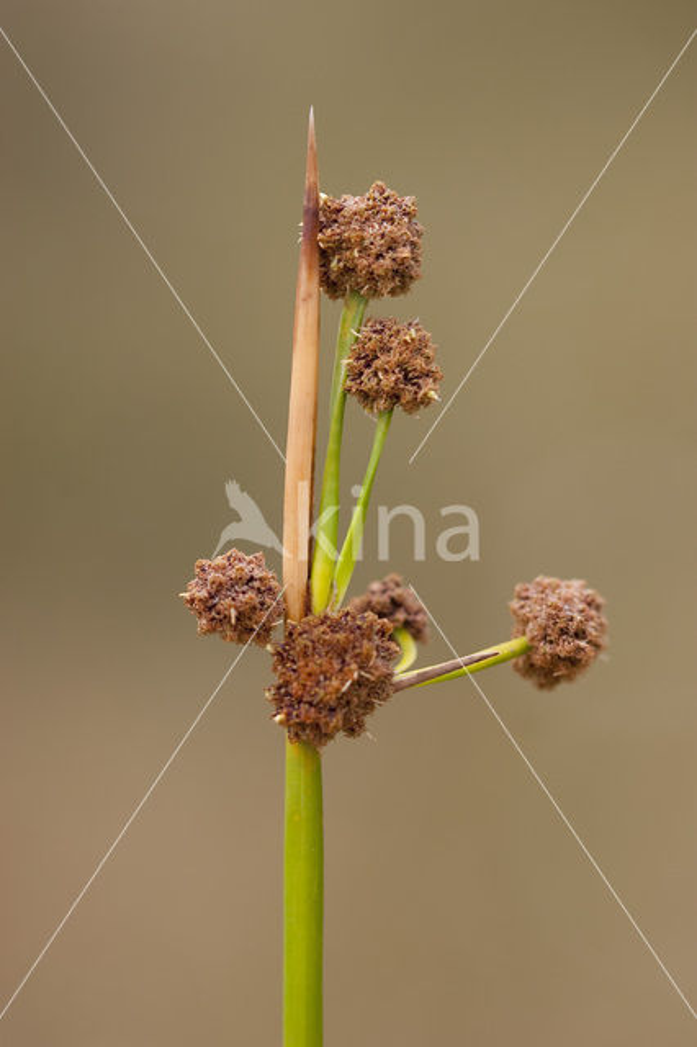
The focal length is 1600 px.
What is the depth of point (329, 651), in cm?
13.0
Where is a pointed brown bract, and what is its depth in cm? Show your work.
Pixel: (303, 395)
Opposite edges: (293, 615), (313, 115)
Apparent size = sqrt((313 - 293)**2 + (615 - 115)**2) = 500 px
Physical size ~ 4.2 cm
Depth = focal length * physical size / apparent size = 1600 * 4.2 / 500 = 13.4 cm
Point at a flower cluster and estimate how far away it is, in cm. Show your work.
Pixel: (368, 629)
Opposite edges: (364, 727), (368, 192)
Apparent size = sqrt((368 - 364)**2 + (727 - 192)**2) = 535 px
Physical size ~ 4.5 cm
Depth = focal length * physical size / apparent size = 1600 * 4.5 / 535 = 13.5 cm
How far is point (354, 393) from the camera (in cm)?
13.6
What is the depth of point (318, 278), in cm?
13.5
